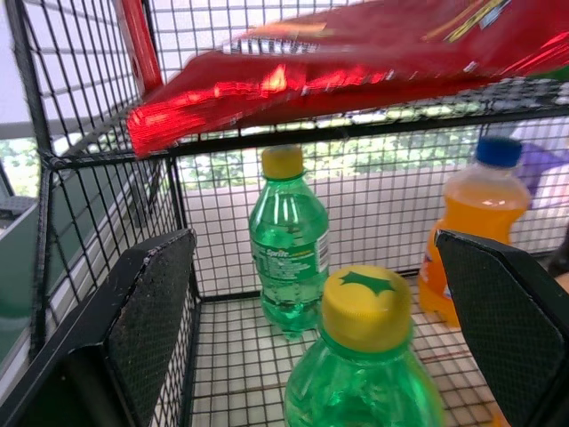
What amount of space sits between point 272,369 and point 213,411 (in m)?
0.052

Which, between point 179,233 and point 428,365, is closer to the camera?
point 179,233

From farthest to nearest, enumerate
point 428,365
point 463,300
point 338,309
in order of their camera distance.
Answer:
point 428,365, point 338,309, point 463,300

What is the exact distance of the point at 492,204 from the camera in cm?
24.3

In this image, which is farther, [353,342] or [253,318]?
[253,318]

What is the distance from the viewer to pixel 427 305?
31.1 centimetres

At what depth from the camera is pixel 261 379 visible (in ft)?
0.872

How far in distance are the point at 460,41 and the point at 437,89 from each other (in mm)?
31

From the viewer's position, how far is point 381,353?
0.385 ft

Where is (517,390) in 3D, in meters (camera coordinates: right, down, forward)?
(0.046, 0.034, 0.068)

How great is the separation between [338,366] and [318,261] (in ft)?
0.447

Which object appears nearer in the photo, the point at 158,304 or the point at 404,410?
the point at 158,304

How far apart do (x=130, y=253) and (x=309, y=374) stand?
3.64 inches

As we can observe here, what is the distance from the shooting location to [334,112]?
0.098 m

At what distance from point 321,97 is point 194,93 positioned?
0.034m

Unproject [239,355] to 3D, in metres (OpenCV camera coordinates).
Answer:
(-0.037, 0.115, 0.286)

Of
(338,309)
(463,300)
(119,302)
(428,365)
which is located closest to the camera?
(119,302)

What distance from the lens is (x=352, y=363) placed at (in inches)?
4.83

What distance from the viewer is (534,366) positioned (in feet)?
0.206

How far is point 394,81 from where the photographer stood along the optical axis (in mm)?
92

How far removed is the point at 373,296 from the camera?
11.6 cm

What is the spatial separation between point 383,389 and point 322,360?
2.4 cm

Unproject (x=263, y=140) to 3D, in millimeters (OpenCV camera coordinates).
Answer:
(-7, -25, 115)
